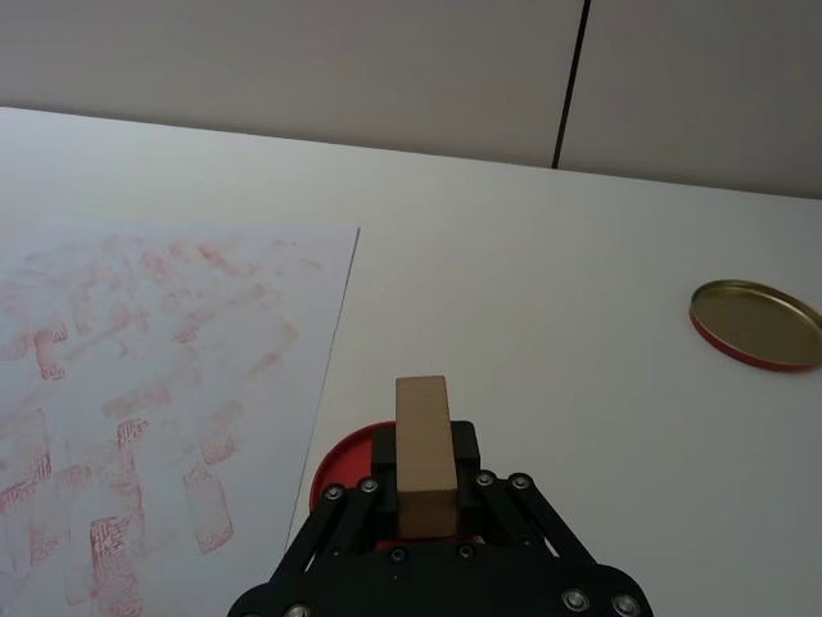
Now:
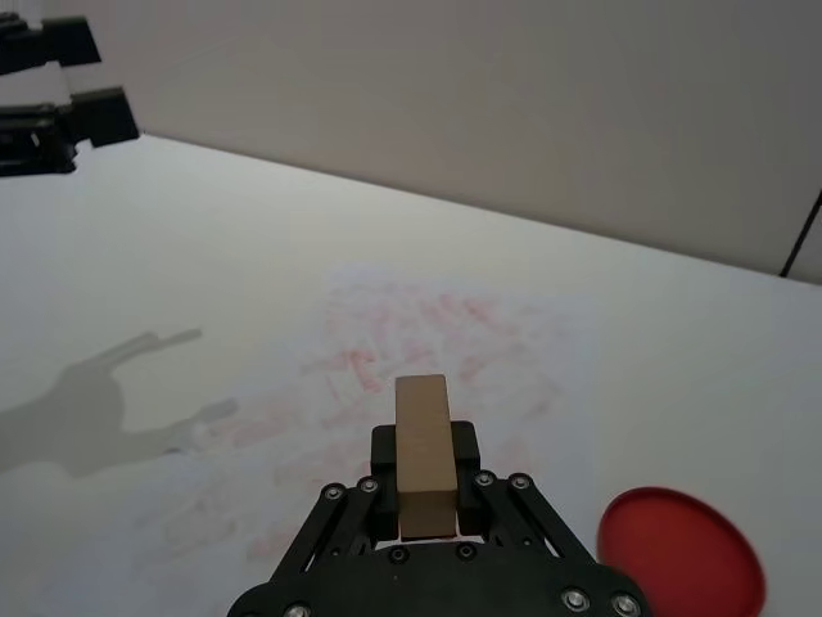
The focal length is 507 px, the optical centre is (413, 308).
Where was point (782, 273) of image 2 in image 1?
[557, 162]
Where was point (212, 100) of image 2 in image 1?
out of view
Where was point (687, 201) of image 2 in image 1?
[455, 97]
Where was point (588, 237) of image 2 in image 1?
[360, 151]
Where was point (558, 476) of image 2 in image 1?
[281, 431]
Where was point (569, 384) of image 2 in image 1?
[312, 320]
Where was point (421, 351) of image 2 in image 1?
[137, 314]
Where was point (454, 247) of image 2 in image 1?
[200, 184]
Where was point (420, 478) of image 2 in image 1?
moved
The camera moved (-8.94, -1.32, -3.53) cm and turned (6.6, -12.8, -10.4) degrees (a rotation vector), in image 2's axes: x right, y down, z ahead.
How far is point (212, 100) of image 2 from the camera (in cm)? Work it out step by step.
Match in image 1: out of view, so can't triangulate
Depth ≈ 62.5 cm
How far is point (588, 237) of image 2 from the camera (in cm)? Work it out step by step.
Match in image 1: (360, 151)
Lens distortion: small
Without the rotation = (360, 151) rotated by (-6.6, 12.8, 10.4) degrees = (497, 215)
Shift in x = 497 − 588 = -91 px
Pixels from centre = 497 − 413 = 84 px
Depth = (focal length × move right − pixels from centre × move ahead) / shift = (507 × (-8.94) − 84 × (-3.53)) / (-91) = (-4532.58 − (-296.52)) / (-91) = -4236.06 / (-91) = 46.6 cm
